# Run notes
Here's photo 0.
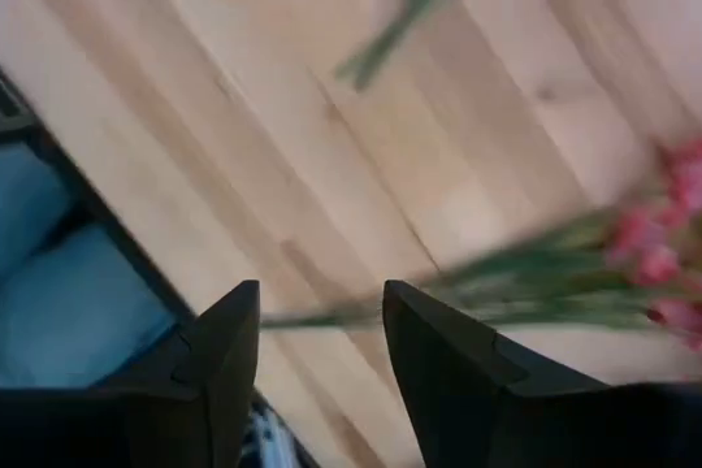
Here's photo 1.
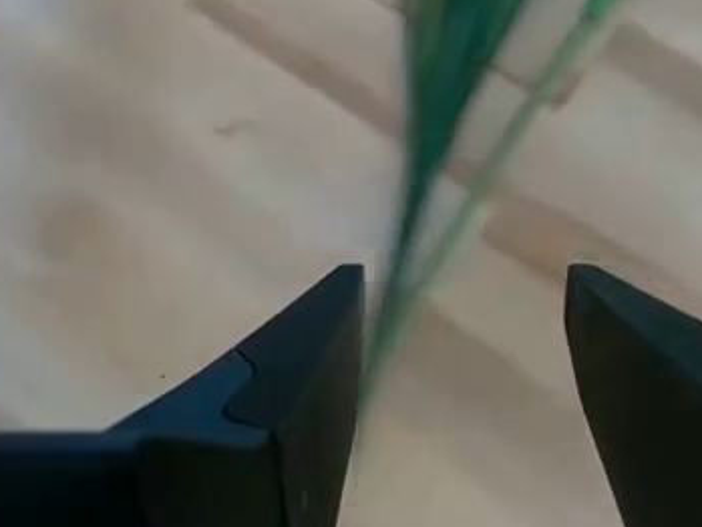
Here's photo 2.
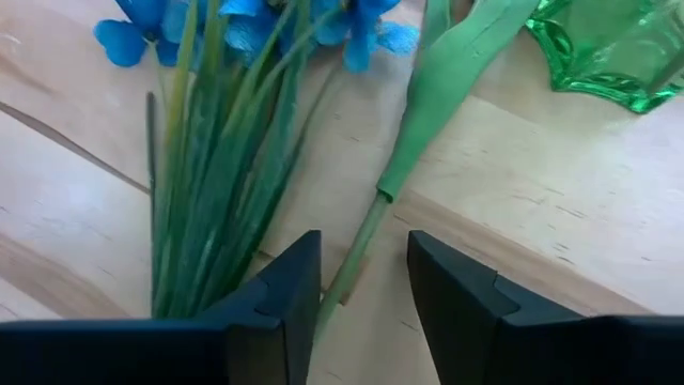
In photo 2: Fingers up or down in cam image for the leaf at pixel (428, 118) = up
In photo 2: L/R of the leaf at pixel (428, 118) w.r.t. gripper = right
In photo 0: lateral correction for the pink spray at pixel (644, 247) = right
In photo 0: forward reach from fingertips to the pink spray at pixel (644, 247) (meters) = 0.11
